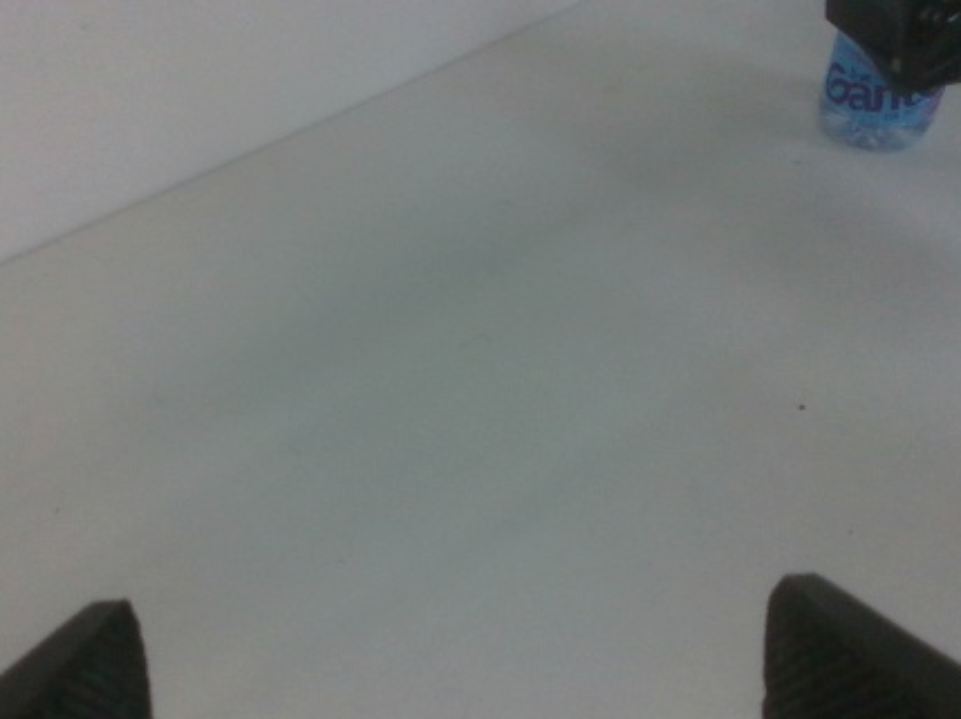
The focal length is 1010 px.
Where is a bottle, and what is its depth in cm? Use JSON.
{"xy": [876, 106], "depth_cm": 55.0}
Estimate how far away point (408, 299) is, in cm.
54.2
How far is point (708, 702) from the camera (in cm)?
37.8
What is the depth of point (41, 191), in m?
0.544
